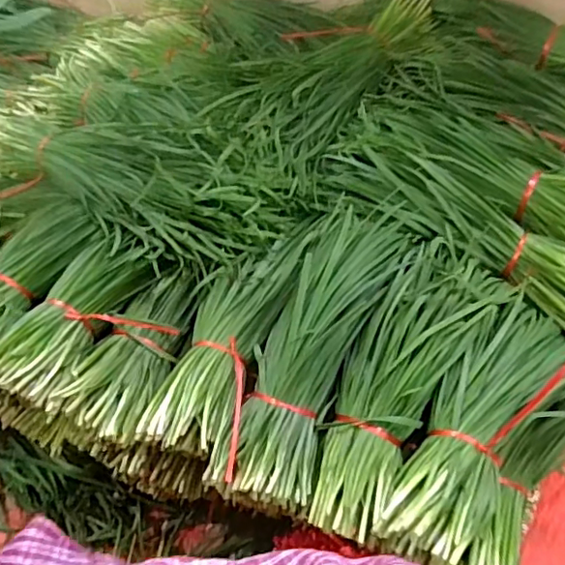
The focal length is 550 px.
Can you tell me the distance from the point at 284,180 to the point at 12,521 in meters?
0.625

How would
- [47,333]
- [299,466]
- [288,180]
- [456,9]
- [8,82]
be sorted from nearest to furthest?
[299,466] < [47,333] < [288,180] < [456,9] < [8,82]

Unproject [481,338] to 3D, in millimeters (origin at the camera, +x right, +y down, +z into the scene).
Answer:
(235, 66, 650)

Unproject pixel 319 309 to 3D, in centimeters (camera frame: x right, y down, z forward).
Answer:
(4.4, 3.2, 65.3)

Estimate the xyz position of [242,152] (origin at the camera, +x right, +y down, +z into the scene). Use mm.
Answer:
(-55, -180, 758)

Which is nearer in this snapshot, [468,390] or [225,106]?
[468,390]

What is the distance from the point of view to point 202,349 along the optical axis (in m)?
0.670

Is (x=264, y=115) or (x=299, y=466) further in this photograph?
(x=264, y=115)

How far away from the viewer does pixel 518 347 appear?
0.642 meters

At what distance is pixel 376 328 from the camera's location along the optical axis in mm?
661

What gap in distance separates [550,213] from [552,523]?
42.3 centimetres

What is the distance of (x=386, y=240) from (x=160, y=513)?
49.5 cm

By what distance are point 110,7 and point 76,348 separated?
3.380 ft

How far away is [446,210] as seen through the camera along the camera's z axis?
28.23 inches

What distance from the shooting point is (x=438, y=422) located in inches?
24.05

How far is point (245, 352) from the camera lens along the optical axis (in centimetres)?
68.1

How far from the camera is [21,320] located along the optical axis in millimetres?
706

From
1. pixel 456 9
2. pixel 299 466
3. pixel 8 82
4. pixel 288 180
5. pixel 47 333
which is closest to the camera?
pixel 299 466

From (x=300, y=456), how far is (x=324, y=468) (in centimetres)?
2.9

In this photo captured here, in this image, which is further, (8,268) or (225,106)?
(225,106)

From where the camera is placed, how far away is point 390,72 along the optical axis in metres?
0.920

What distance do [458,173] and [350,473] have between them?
436 millimetres

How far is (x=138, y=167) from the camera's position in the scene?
76.1cm
